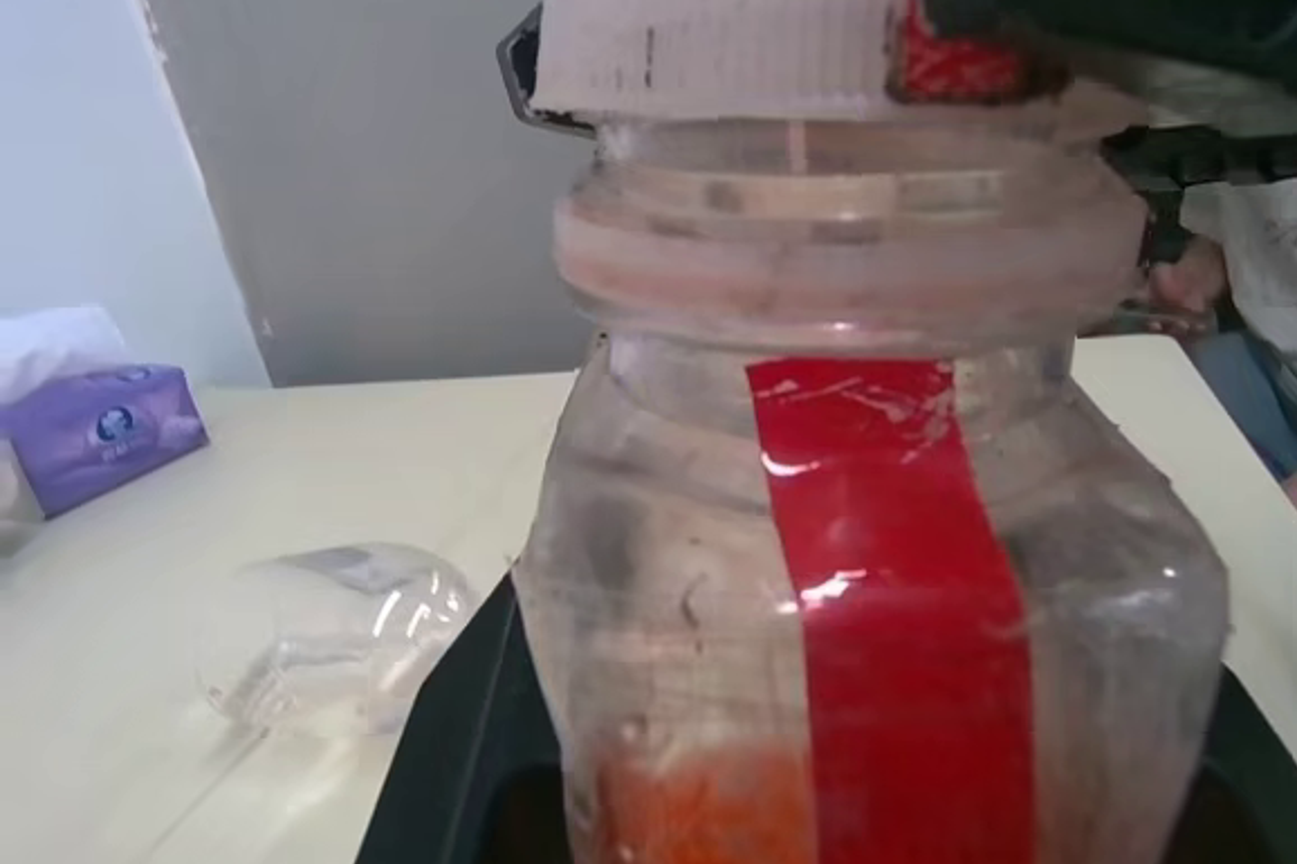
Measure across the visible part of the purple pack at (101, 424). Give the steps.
Physical size ≈ 7.7 cm
Edge pixels: (79, 378), (128, 482)
Size in the image = √((128 - 79)² + (482 - 378)²) = 115 px
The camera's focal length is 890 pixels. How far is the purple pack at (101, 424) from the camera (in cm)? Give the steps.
Depth = focal length × physical size / size in the image = 890 × 7.7 / 115 = 59.6 cm
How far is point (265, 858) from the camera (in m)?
0.28
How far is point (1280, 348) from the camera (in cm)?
91.9
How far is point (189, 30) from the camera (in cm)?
75.4
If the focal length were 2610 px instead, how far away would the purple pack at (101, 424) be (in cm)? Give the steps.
Depth = focal length × physical size / size in the image = 2610 × 7.7 / 115 = 174.8 cm
